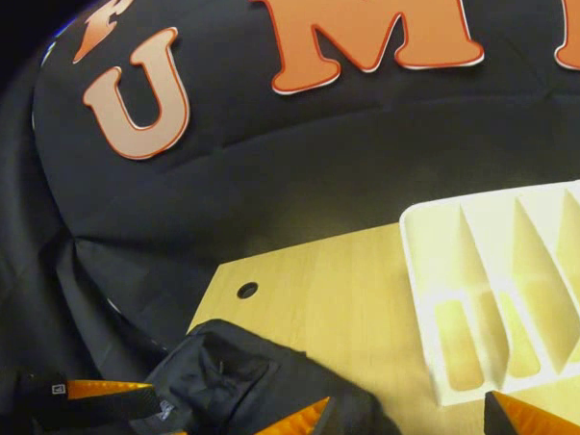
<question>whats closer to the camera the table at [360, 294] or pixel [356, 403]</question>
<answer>Pixel [356, 403]</answer>
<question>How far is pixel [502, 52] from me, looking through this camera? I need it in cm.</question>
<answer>Approximately 35.5 cm</answer>
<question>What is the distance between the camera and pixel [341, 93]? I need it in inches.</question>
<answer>Approximately 18.6 in</answer>
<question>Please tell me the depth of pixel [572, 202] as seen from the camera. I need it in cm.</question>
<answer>Approximately 26.3 cm</answer>
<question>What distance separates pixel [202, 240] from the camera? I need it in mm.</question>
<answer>Approximately 718 mm</answer>
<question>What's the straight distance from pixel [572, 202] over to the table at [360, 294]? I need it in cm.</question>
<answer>Approximately 35.7 cm</answer>
